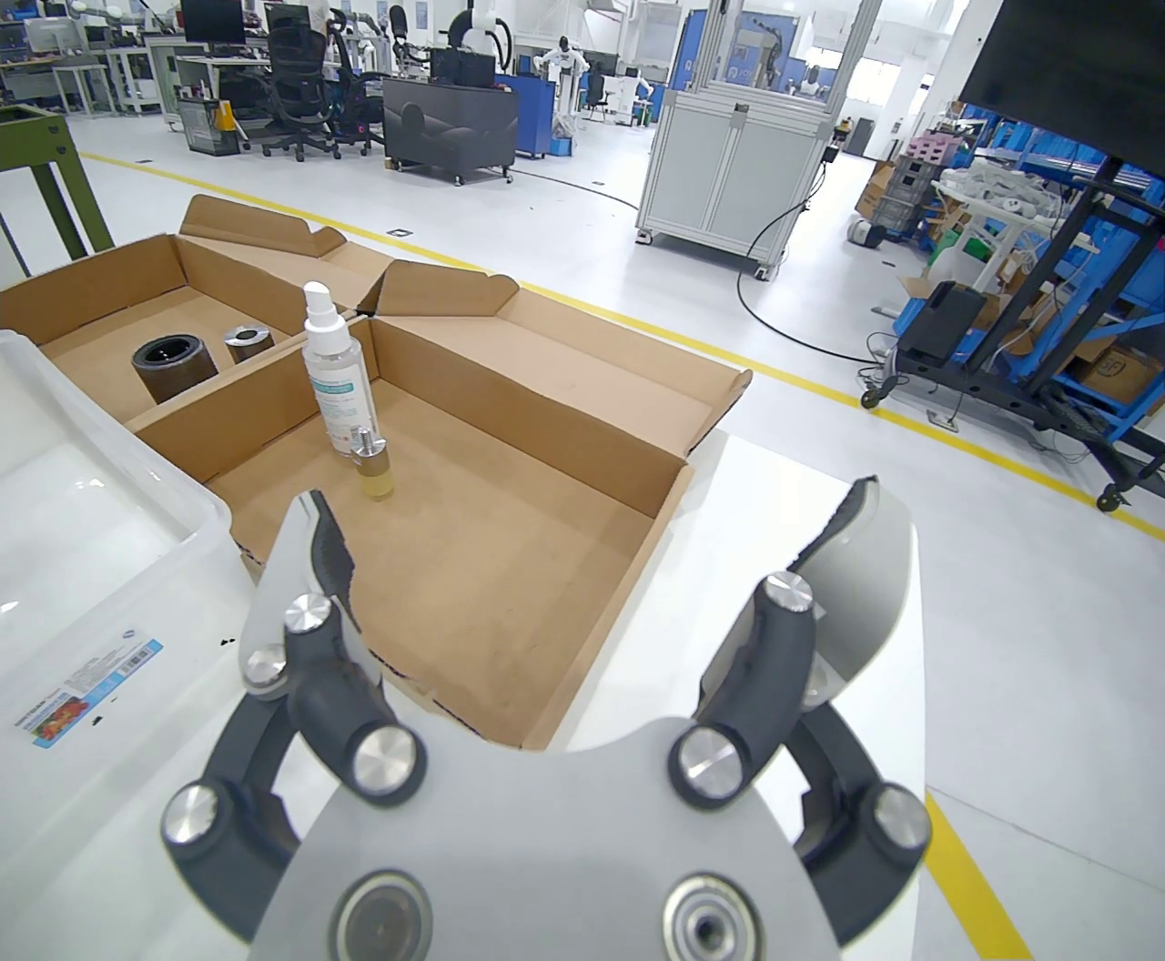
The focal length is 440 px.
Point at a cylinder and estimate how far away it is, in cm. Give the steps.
Pixel: (176, 361)
Opposite edges: (141, 379), (205, 346)
Span in pixels = √((205 − 141)² + (379 − 346)²) = 72 px
Real span ≈ 5.2 cm
Distance = focal length × real span / span in pixels = 440 × 5.2 / 72 = 31.8 cm
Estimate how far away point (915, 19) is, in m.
4.27
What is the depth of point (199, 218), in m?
0.52
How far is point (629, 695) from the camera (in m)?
0.27
